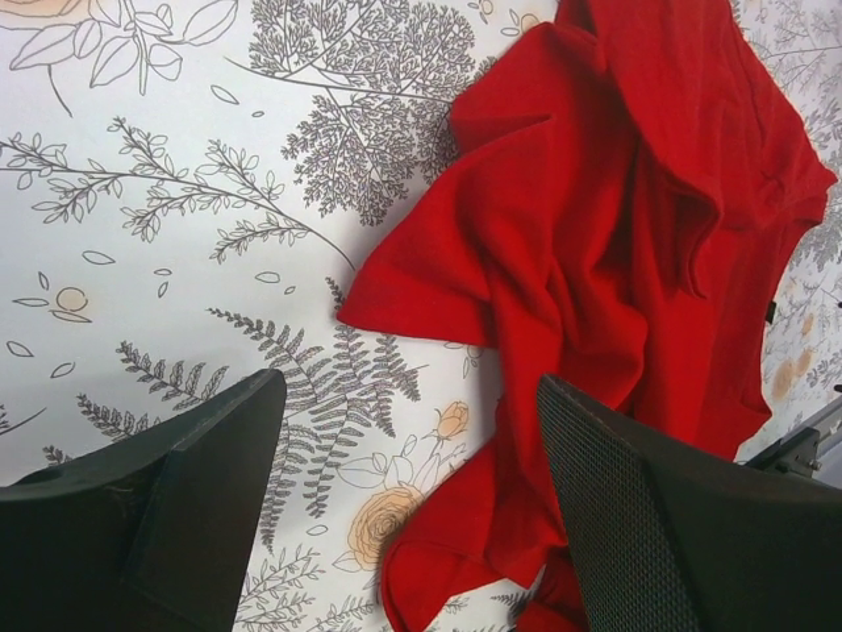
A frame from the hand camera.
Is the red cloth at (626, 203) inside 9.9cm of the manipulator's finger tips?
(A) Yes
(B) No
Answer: B
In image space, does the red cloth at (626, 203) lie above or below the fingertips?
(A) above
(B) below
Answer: A
